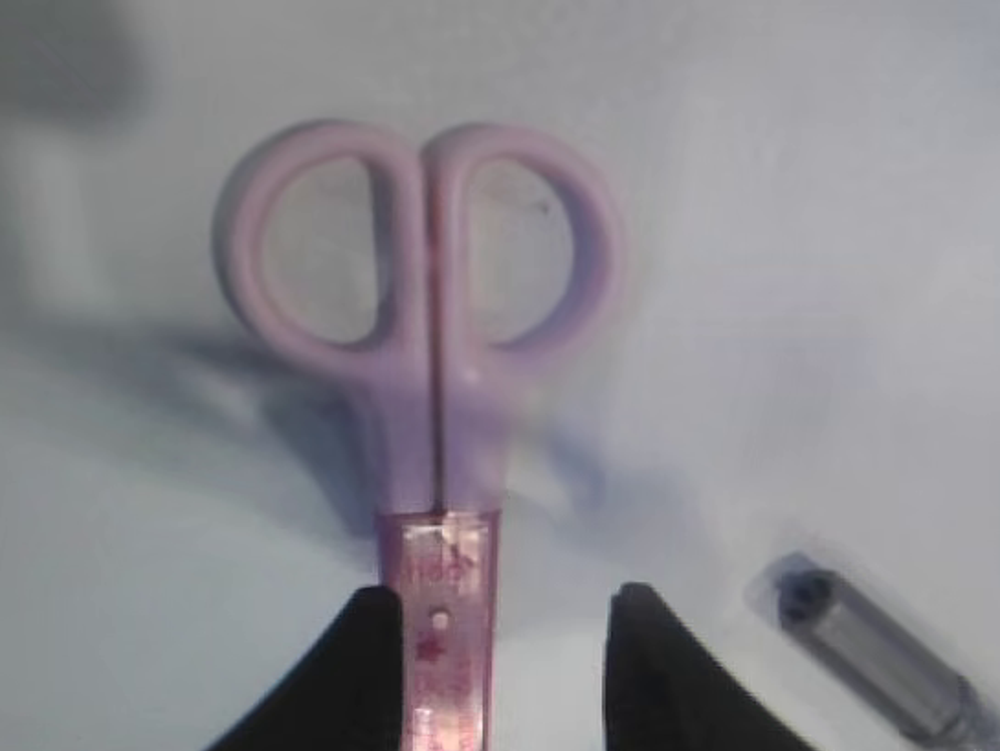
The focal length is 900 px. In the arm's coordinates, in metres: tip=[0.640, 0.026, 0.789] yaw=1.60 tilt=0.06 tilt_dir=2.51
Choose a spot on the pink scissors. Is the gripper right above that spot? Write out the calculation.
Pink scissors: pixel (433, 459)
Where the gripper would land: (501, 582)
Offset right in the picture ≈ -0.009 m
Offset up in the picture ≈ 0.018 m
Picture right, in the arm's axes = (cos(yaw), sin(yaw)) = (cos(1.60), sin(1.60)) = (-0.029, 1.000)
Picture up, in the arm's axes = (-sin(yaw), cos(yaw)) = (-1.000, -0.029)
Move = offset right * picture right + offset up * picture up = -0.009 * (-0.029, 1.000) + 0.018 * (-1.000, -0.029) = (-0.018, -0.010) m
Goal = tip + move = (0.640, 0.026) + (-0.018, -0.010) = (0.622, 0.016) m
Length of the move = sqrt((-0.018)^2 + (-0.010)^2) = 0.021 m
Lined up (within 0.02 m)? 0.021 >= 0.02, so no
